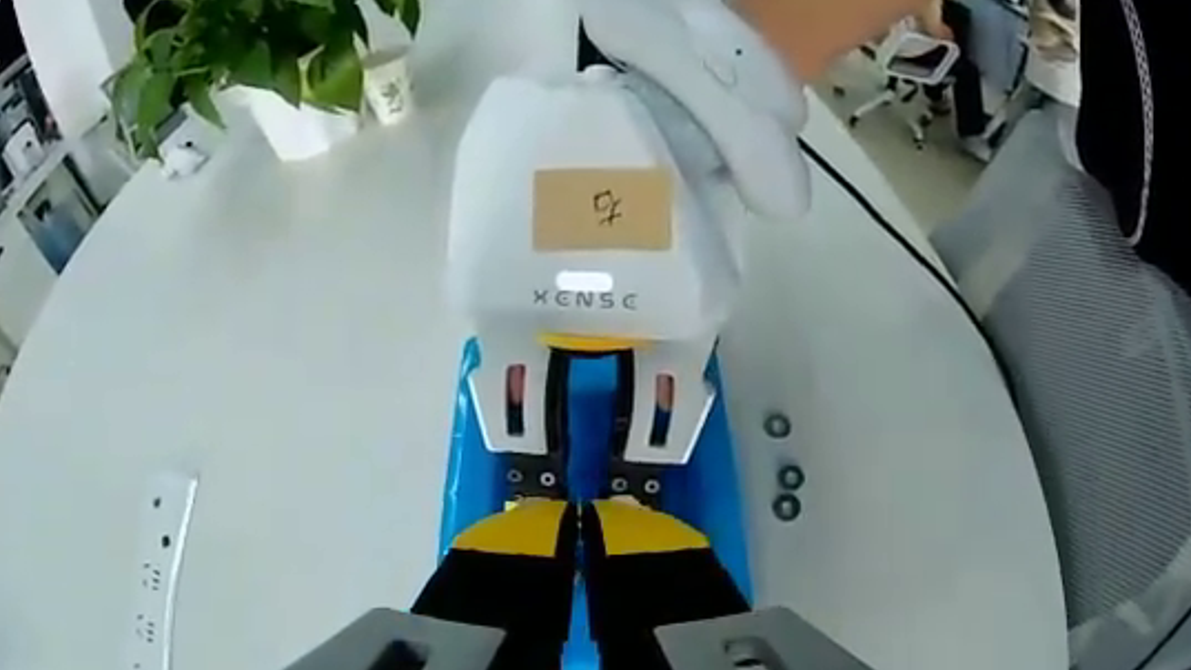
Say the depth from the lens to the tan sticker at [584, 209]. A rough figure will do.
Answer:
8 centimeters
